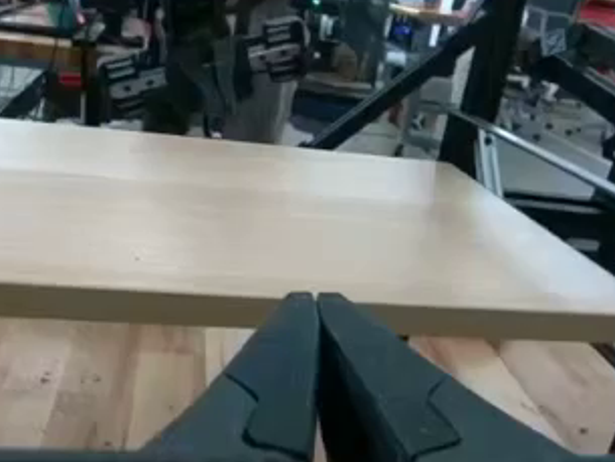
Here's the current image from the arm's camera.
Compute the depth of the point at (x=462, y=27) in camera coordinates. Roughly is fine. about 715 mm
Is the point at (x=144, y=303) more in the foreground than the point at (x=196, y=180)? Reply YES or NO. YES
Estimate the camera's range to the point at (x=200, y=192). Roughly is fine. about 304 mm
What's the distance to the point at (x=515, y=228) from the camera position? Roughly is fine. about 334 mm
Looking at this photo, what's the depth of the point at (x=81, y=37)? Roughly is fine. about 1698 mm
How far does the point at (x=488, y=17) lie from the point of view of this shot? Roughly is fine. about 704 mm
how far away is the point at (x=515, y=228) from the point at (x=196, y=180)
Roughly is fine. about 161 mm
